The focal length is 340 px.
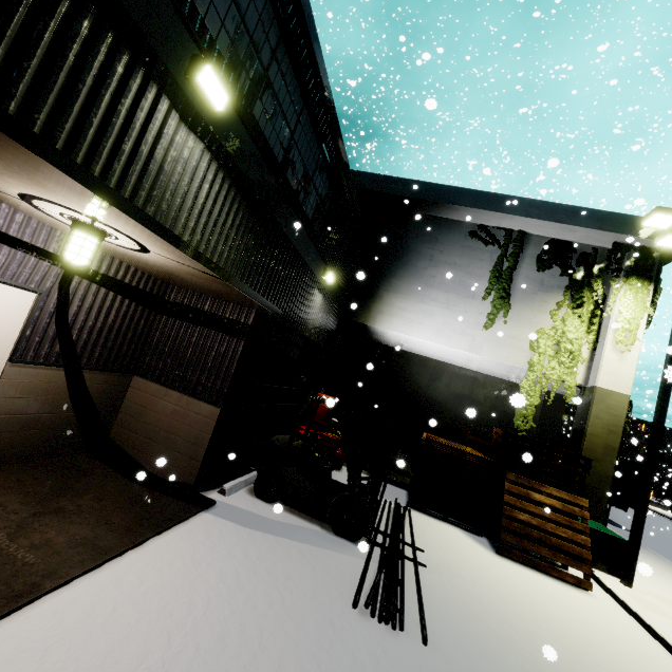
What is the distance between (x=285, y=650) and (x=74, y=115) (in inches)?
203

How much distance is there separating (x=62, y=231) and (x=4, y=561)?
3.91 meters

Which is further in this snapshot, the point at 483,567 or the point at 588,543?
the point at 588,543

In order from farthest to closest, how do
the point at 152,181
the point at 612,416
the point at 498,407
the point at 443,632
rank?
the point at 498,407
the point at 612,416
the point at 443,632
the point at 152,181

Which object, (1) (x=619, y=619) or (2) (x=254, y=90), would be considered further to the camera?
(1) (x=619, y=619)

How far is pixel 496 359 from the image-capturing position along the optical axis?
1205 cm

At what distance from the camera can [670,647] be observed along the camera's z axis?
5976 mm

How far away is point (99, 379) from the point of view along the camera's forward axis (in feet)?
19.4

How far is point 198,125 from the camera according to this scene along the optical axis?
384cm

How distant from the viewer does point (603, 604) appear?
23.2 feet

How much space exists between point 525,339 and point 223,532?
11.2 meters

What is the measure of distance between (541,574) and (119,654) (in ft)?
27.8

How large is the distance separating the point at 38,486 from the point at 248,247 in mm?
4462

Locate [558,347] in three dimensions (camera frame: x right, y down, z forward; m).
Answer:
(7.69, 0.37, 11.71)

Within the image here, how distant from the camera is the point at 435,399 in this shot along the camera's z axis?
1599 centimetres

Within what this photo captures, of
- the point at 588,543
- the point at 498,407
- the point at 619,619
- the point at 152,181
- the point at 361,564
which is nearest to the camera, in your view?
the point at 152,181

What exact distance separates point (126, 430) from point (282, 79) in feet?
22.0

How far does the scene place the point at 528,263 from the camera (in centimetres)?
1243

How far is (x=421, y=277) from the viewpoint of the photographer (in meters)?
13.1

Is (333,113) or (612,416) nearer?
(333,113)

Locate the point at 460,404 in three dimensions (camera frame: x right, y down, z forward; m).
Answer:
(5.78, 3.15, 15.75)

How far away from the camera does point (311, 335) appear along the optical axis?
32.0ft

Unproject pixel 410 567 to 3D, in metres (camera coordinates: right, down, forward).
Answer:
(1.30, 4.04, 5.91)
